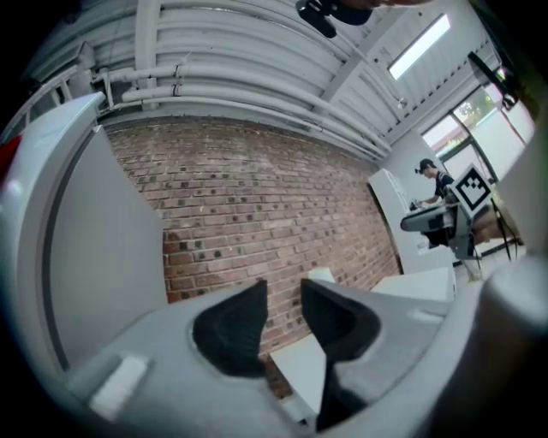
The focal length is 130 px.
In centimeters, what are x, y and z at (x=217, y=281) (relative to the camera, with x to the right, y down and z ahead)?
(-29.1, 30.9, 52.6)

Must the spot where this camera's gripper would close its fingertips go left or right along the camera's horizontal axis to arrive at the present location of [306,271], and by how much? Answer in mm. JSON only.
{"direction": "right", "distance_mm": 148}

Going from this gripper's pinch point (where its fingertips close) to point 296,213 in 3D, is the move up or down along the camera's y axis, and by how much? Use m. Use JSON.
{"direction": "up", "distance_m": 0.067}

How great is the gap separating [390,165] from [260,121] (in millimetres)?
2550

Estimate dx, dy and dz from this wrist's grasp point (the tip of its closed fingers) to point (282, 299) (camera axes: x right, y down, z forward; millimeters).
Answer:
(4, 392, 498)

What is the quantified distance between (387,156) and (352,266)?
2530 millimetres

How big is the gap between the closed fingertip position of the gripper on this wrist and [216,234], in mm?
601

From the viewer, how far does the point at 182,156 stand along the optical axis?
67.9 cm

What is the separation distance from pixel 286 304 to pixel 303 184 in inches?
33.15

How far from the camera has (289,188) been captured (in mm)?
929

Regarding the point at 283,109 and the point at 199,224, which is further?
the point at 283,109

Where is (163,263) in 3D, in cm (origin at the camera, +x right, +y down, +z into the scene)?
(-53.1, 21.9, 45.5)

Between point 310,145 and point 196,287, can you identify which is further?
point 310,145

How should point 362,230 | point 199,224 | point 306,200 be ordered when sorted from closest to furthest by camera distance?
point 199,224 < point 306,200 < point 362,230

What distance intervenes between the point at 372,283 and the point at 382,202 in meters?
1.002

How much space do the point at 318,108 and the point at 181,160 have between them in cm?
153.9

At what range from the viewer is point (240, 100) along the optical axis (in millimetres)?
843

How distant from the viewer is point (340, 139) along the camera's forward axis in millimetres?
1489

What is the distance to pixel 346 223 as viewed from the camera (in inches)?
41.18

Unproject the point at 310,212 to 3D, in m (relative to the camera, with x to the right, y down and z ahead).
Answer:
(0.221, -0.021, 0.921)

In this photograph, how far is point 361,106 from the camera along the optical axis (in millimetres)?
1359

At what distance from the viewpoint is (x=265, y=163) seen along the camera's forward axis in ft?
3.059

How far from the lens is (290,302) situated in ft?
2.032

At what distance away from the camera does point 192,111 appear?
32.82 inches

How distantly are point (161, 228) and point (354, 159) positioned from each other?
228.0 cm

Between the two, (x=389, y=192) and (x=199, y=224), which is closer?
(x=199, y=224)

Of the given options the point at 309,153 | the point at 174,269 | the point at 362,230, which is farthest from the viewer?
the point at 309,153
